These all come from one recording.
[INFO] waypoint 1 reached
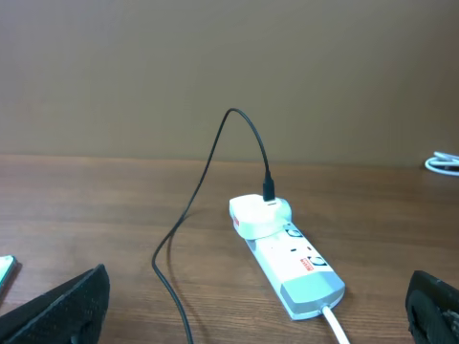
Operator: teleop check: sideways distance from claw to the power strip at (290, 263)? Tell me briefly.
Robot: Something like 3.4 centimeters right.
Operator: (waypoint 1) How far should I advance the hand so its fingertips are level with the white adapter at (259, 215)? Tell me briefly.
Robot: 24.2 centimeters ahead.
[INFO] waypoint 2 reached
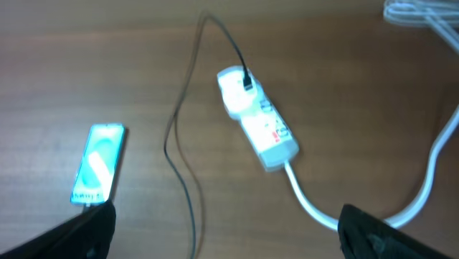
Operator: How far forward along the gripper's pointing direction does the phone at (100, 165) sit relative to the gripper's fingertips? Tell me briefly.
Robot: Roughly 27.4 centimeters ahead of the tips.
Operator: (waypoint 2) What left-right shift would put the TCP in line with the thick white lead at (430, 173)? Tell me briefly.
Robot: Probably 31.8 centimeters right.
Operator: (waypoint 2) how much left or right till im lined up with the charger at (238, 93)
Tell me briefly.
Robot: Close to 1.7 centimeters right.
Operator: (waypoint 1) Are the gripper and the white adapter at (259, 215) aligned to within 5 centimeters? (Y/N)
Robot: N
